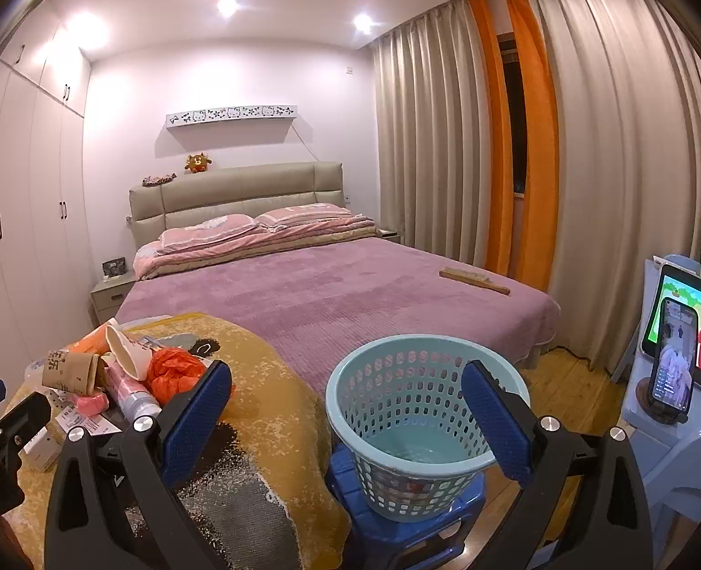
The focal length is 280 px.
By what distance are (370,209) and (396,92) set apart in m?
1.262

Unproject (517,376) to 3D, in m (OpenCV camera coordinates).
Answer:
(0.232, 0.126, 0.329)

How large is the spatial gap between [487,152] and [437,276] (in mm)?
1085

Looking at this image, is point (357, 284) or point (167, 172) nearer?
point (357, 284)

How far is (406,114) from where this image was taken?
2.138 meters

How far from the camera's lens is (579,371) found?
1.195 m

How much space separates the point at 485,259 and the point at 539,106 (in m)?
1.160

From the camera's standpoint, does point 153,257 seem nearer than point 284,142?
Yes

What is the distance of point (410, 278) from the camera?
4.006 feet

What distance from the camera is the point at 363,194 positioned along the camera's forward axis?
2802 mm

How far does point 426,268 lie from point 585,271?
0.993m

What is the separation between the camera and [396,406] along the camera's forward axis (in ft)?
1.558

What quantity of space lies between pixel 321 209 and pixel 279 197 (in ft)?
1.564

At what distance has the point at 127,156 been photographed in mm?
1615

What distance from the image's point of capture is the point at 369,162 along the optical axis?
274.4cm

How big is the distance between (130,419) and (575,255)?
74.21 inches

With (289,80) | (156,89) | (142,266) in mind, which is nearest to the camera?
(142,266)

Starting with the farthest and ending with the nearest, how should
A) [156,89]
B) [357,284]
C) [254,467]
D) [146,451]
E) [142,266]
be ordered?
[156,89] → [142,266] → [357,284] → [254,467] → [146,451]

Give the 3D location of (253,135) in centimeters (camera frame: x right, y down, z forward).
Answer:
(-85.2, -132.3, 213.5)

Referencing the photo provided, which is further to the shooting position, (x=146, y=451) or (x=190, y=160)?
(x=190, y=160)

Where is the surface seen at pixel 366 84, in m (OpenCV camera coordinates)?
(0.168, -2.144, 2.467)

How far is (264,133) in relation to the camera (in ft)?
7.142

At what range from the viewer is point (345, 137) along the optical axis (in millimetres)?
2559
